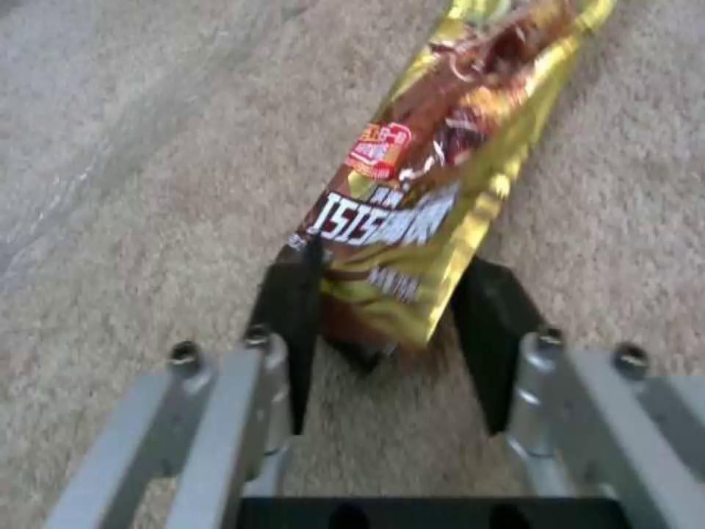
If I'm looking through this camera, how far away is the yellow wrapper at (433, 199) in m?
about 0.113 m

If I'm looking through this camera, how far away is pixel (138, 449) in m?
about 0.061 m

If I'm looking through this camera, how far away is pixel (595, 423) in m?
about 0.063 m

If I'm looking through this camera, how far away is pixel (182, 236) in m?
about 0.155 m

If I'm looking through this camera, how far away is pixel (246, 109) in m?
about 0.180 m

